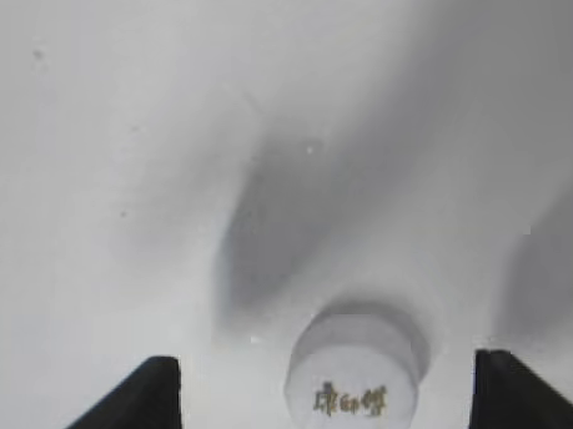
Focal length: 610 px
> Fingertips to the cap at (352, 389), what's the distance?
Roughly 0.9 centimetres.
